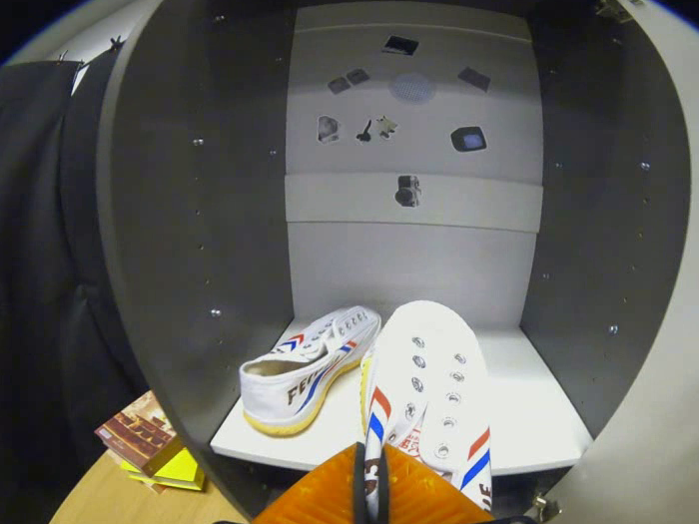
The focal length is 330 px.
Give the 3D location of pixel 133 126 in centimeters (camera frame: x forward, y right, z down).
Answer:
(15.7, -13.7, -10.6)

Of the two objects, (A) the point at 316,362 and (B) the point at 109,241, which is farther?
(A) the point at 316,362

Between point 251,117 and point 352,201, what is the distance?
7.15 inches

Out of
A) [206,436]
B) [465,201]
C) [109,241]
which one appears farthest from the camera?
[465,201]

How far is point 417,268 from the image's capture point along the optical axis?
17.15 inches

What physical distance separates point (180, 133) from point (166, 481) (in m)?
0.565

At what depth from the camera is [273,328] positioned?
0.390m

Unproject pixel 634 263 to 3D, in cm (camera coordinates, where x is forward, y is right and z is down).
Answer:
(18.4, 21.9, -1.0)

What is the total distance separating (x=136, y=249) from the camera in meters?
0.176

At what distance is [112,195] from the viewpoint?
5.99 inches

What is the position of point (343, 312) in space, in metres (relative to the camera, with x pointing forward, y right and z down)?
(0.341, -0.007, 0.061)

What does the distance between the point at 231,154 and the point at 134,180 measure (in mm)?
134

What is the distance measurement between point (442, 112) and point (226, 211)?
12.08 inches

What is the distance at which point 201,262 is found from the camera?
0.250 metres

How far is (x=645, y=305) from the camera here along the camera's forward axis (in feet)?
0.536

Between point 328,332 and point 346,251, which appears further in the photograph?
point 346,251

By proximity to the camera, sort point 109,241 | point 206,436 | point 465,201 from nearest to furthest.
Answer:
point 109,241, point 206,436, point 465,201

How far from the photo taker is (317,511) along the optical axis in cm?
7.3

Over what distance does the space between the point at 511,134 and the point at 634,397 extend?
383 mm

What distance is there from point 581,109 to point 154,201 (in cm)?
40.5

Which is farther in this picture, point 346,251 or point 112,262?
point 346,251

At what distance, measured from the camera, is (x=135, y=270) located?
17.4 cm

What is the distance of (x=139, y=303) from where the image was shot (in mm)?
176
